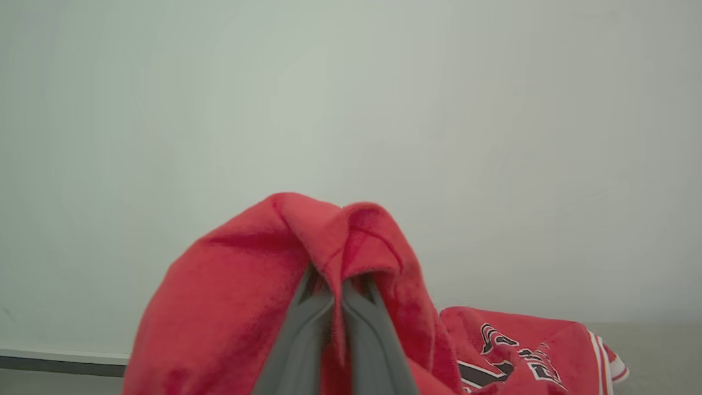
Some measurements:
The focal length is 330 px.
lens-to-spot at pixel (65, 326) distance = 0.72 m.
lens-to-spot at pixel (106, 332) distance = 0.72 m.
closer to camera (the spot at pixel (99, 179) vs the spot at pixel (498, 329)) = The spot at pixel (498, 329).
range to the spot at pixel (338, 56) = 0.61 m.
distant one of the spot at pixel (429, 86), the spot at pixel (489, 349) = The spot at pixel (429, 86).
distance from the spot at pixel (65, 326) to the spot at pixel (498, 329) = 0.96 m.
